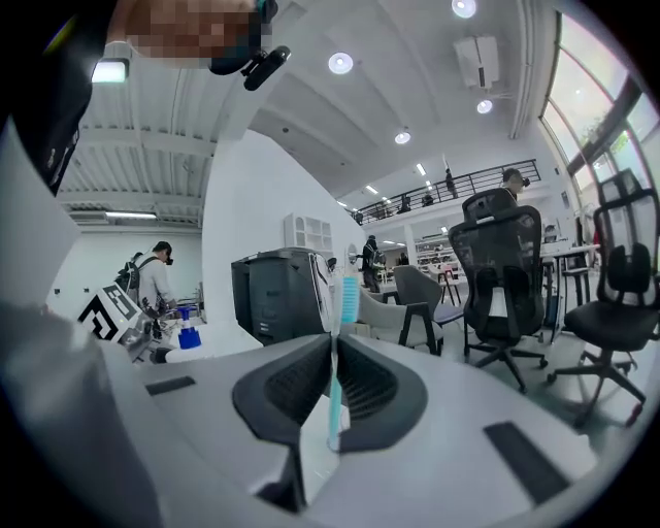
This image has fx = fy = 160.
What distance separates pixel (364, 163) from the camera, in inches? 218.5
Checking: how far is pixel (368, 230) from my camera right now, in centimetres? 629.4
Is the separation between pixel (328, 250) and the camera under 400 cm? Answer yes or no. yes
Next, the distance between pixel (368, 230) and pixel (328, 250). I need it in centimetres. 369.8
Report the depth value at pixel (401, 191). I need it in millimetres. 5896
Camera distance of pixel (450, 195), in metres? 4.336
